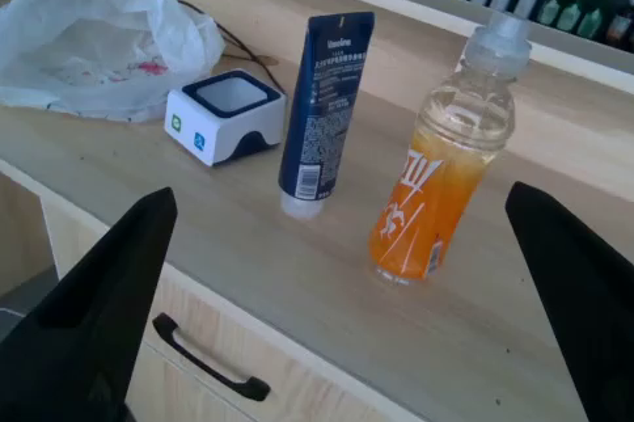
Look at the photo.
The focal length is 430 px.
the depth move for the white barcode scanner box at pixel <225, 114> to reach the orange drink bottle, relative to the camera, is closer
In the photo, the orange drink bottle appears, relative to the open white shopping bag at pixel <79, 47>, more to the right.
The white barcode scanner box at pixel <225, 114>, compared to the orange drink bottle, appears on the left side in the image.
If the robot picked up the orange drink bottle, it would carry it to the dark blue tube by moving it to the left in the frame.
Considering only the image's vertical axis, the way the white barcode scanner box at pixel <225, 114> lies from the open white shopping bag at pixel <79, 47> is down.
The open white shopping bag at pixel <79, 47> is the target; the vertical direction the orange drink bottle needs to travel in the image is up.
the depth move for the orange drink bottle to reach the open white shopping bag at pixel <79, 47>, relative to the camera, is farther
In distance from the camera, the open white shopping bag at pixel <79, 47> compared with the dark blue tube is farther.
